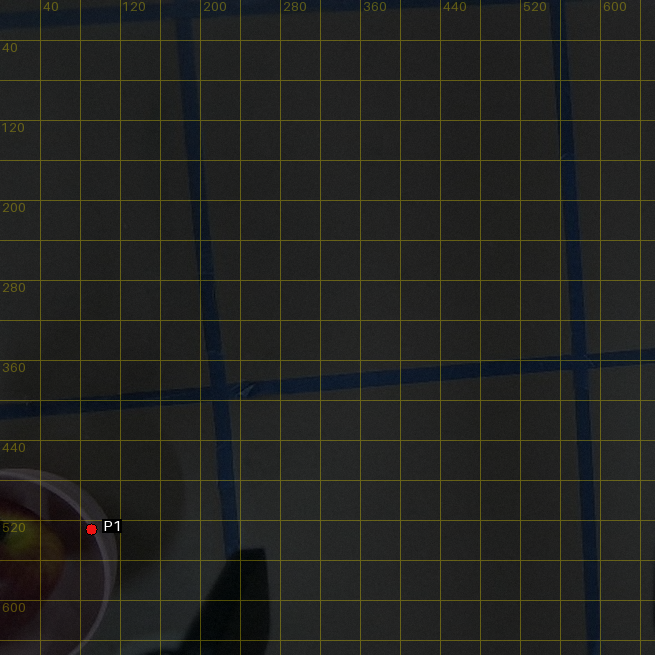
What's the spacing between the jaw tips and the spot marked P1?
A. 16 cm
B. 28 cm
B
